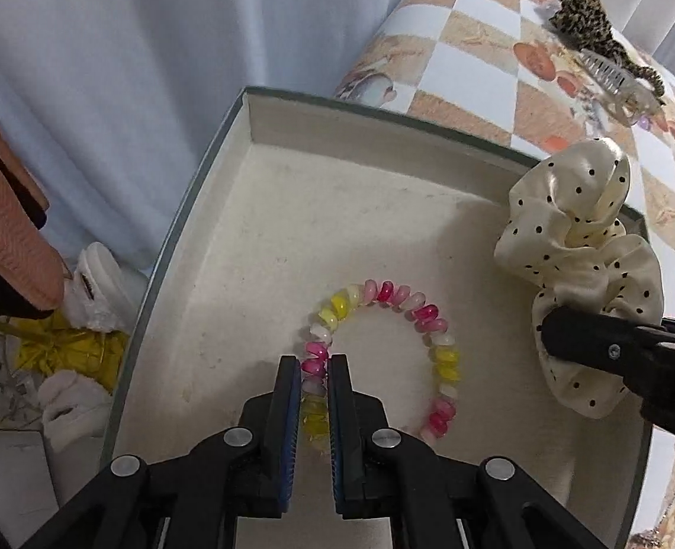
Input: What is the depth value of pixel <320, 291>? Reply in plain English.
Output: As far as I can tell, pixel <320, 291> is 5.8 inches from the camera.
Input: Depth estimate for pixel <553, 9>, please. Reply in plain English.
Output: Pixel <553, 9> is at a depth of 10.7 inches.
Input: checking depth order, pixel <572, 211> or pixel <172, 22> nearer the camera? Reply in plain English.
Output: When pixel <572, 211> and pixel <172, 22> are compared by distance to the camera, the closer is pixel <572, 211>.
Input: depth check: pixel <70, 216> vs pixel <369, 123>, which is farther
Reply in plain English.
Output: Of pixel <70, 216> and pixel <369, 123>, the one farther from the camera is pixel <70, 216>.
